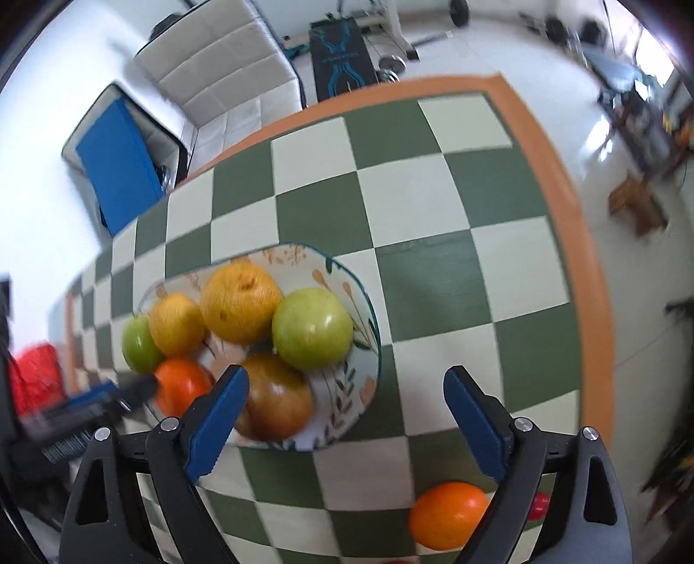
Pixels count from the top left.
**How much distance lies between the surface at (x=171, y=317) and the checkered tablecloth at (x=434, y=195), point to point?**
around 10.4 inches

**what is distance of the checkered tablecloth at (x=434, y=195) to the camera**
around 8.8 inches

**The surface at (x=459, y=493): more than 2.7 inches from the lens or not? (Y/N)**
Y

**Now find how far the surface at (x=501, y=176) is from the surface at (x=344, y=98).**
around 8.1 inches

